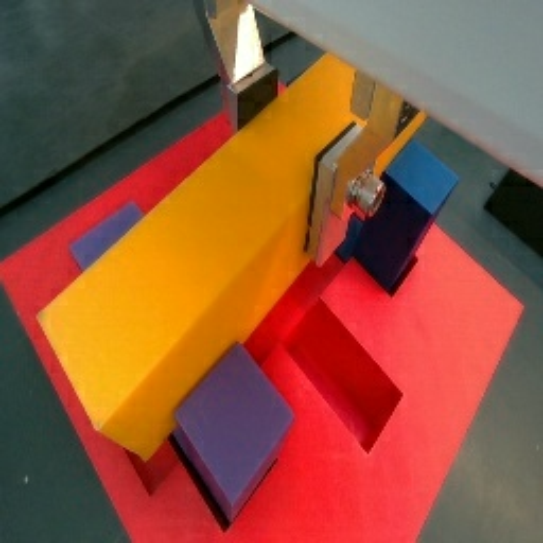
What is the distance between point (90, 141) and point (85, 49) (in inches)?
2.28

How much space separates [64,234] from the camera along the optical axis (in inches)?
7.94

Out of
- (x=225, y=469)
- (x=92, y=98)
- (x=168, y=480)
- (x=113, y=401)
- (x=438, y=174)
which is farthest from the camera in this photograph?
(x=92, y=98)

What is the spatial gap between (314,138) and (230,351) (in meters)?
0.069

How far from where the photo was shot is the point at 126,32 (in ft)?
0.997

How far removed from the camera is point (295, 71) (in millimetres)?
395

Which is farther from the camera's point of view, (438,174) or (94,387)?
(438,174)

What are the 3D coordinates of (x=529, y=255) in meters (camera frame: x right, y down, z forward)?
(0.243, -0.013, 0.302)

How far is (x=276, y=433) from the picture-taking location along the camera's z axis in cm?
11.2

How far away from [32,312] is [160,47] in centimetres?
23.3

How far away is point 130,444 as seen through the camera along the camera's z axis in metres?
0.099

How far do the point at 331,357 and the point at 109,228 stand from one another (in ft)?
0.473

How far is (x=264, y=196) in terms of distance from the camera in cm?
11.5

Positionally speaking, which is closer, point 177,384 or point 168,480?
point 177,384

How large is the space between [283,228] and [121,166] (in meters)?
0.245

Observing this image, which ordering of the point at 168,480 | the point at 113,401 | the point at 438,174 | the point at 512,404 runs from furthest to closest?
the point at 512,404 > the point at 438,174 > the point at 168,480 > the point at 113,401

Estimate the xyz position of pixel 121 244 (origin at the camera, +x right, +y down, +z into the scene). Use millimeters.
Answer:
(-45, -7, 105)

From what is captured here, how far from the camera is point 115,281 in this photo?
0.099 metres

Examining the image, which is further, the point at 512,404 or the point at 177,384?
the point at 512,404

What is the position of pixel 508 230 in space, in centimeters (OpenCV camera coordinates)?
(23.2, -3.1, 31.4)

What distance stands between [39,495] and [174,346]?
16.4cm

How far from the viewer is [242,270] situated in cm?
10.3

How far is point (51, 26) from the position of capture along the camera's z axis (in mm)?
273
